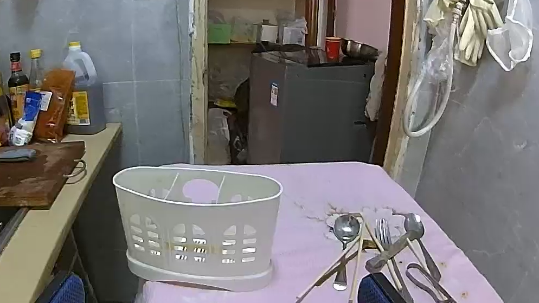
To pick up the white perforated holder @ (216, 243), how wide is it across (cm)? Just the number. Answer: 17.2
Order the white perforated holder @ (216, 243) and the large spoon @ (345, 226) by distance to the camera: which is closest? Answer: white perforated holder
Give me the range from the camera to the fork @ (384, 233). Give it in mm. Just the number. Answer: 482
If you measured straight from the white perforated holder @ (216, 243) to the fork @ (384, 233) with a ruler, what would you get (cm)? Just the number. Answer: 29.4
